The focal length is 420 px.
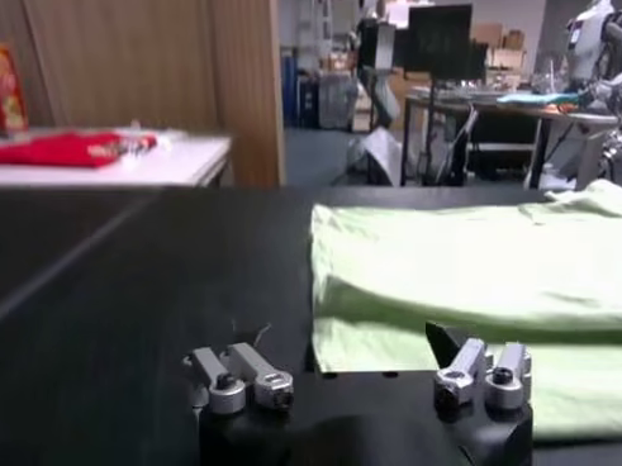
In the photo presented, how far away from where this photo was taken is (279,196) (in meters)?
0.57

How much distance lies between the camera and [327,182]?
3.64m

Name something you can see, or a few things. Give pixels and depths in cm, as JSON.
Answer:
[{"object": "shirt", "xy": [523, 274], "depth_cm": 35.5}]

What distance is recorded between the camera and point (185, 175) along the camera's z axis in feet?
2.38

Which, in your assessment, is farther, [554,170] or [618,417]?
[554,170]

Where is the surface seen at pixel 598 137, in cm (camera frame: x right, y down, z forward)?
(112.7, -37.4, 155.4)

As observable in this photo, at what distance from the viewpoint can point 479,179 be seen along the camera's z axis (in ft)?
12.09

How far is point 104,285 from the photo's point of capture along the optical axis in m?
0.36

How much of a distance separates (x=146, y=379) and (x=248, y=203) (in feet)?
1.07

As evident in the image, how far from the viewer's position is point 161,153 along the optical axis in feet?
2.85

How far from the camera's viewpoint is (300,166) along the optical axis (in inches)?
165.06

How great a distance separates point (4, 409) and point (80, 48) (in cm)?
128.2

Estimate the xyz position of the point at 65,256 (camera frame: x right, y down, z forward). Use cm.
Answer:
(-23.7, 2.3, 41.5)

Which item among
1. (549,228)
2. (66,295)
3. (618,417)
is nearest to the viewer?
(618,417)

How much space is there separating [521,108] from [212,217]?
1760mm

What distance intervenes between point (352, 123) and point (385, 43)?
329.7cm

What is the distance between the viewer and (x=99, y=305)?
1.091ft

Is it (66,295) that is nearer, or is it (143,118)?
(66,295)
